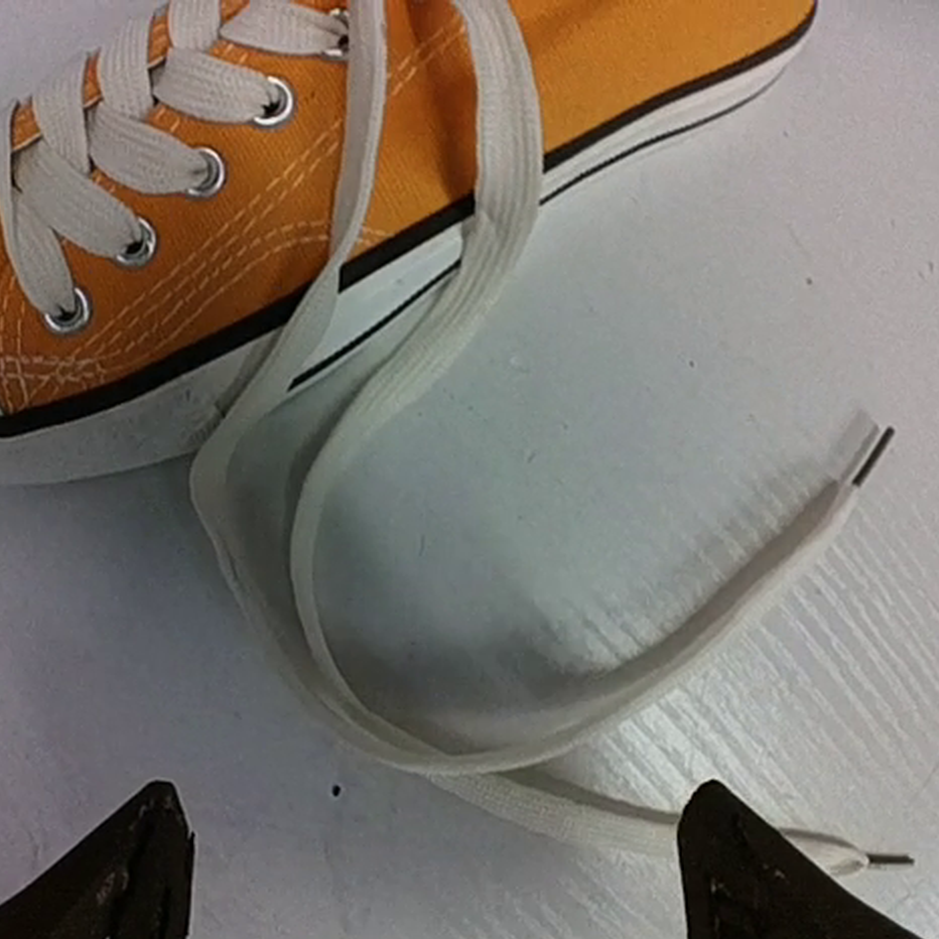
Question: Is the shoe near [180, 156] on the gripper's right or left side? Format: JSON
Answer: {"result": "left"}

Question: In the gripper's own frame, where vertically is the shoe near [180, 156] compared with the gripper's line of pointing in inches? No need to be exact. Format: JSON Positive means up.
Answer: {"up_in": 4}

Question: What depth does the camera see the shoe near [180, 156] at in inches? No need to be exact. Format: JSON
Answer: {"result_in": 4}

